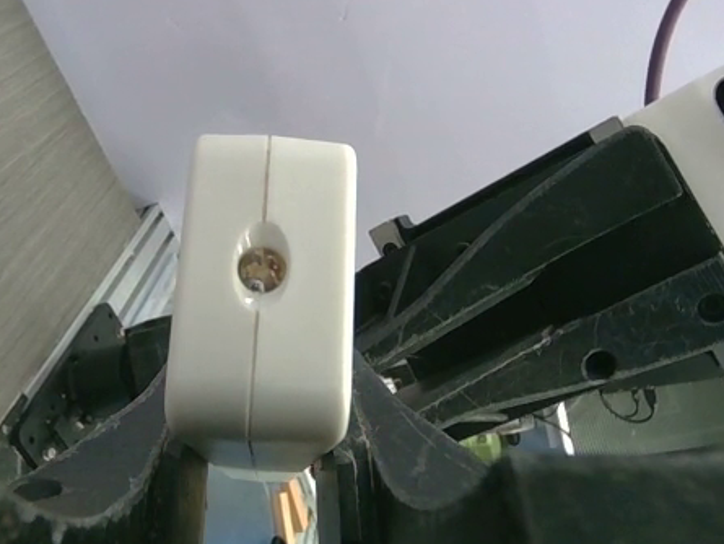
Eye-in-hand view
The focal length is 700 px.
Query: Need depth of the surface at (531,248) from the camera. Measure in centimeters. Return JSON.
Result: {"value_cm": 19.6}
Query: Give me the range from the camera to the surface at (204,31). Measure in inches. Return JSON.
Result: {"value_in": 29.9}
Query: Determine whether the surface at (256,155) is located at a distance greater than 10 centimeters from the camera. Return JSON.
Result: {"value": false}
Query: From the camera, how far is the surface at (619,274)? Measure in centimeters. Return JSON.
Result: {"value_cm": 20.4}
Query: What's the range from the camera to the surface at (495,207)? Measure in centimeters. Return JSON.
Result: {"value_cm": 22.4}
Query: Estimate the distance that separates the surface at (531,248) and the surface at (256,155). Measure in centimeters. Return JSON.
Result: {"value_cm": 13.0}
